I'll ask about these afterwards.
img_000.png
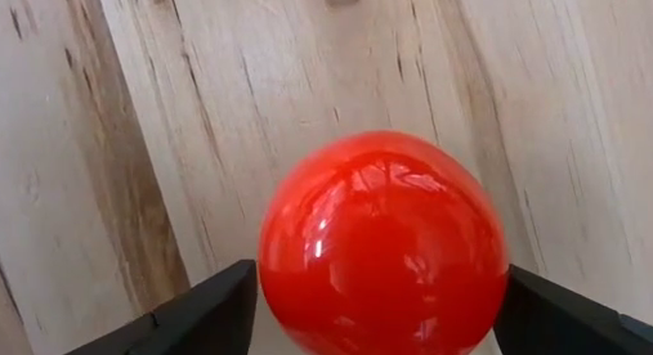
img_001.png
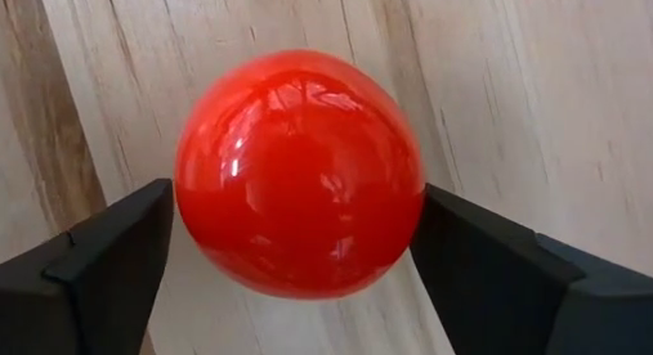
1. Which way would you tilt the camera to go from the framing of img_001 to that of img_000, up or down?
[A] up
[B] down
[A] up
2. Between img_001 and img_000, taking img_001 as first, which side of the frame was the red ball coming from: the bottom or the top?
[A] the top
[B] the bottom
[A] the top
